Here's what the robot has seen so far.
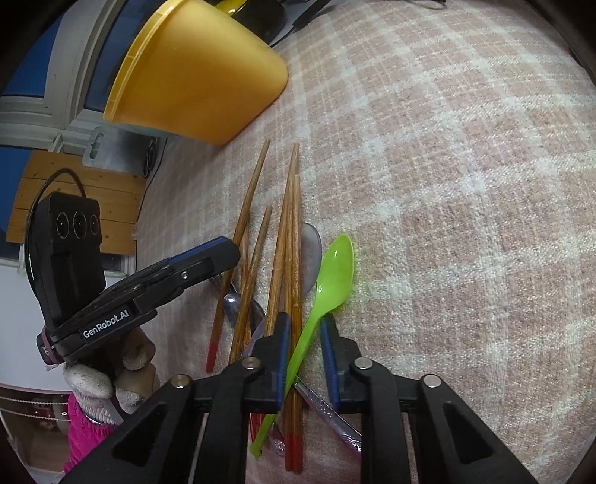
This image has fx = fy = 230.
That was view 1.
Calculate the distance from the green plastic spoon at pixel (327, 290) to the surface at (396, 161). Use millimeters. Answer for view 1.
About 80 millimeters
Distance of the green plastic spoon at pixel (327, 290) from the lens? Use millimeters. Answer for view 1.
About 121 millimeters
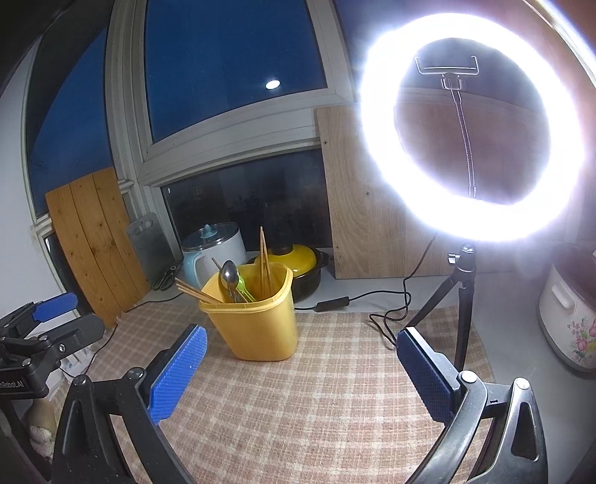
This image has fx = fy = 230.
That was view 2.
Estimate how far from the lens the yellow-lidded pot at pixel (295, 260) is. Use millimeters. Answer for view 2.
About 494 millimeters
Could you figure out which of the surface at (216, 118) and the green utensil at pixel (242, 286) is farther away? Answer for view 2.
The surface at (216, 118)
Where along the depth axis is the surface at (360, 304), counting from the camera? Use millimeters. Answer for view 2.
About 468 millimeters
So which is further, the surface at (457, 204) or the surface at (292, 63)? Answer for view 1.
The surface at (292, 63)
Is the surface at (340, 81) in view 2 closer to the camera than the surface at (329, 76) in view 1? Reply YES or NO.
NO
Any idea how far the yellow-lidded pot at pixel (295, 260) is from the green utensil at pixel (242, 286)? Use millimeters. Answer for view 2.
About 139 millimeters
